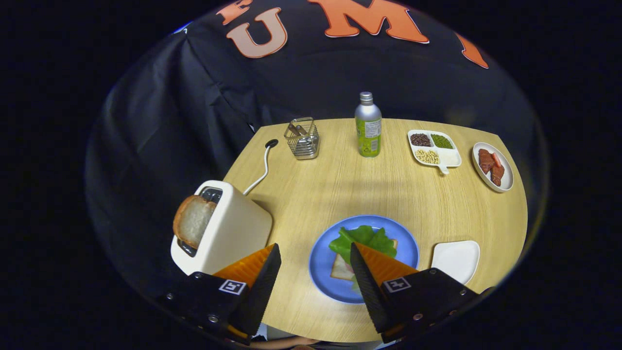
What is the depth value of the wooden table near 311,189? Answer "n/a" if you can't see it.
The distance between the lens and the wooden table near 311,189 is 40.7 centimeters.
Where in the image can you see the green bottle? Answer "n/a" if you can't see it.
368,126
The blue plate is how far from the camera? Answer "n/a" if you can't see it.
The depth of the blue plate is 27.9 centimeters.
